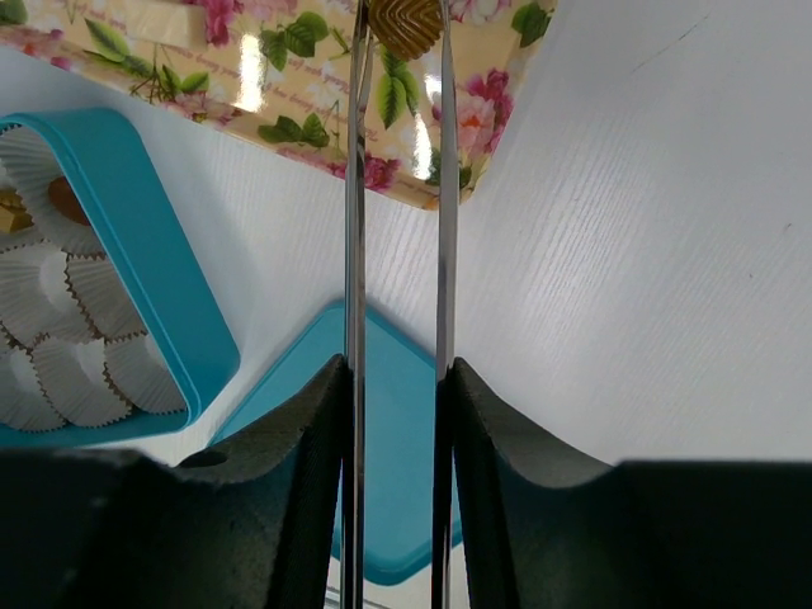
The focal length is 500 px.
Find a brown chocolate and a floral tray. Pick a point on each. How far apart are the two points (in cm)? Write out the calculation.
Brown chocolate: pixel (60, 193), depth ~ 27.9 cm
Floral tray: pixel (267, 83), depth ~ 25.3 cm
Offset across the image ~ 13.5 cm
Depth offset = 27.9 - 25.3 = 2.6 cm
Distance = sqrt(offset across the image**2 + depth offset**2) = sqrt(13.5**2 + 2.6**2) = 13.7 cm
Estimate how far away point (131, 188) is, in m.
0.264
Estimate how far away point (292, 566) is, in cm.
6.8
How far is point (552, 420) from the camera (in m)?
0.316
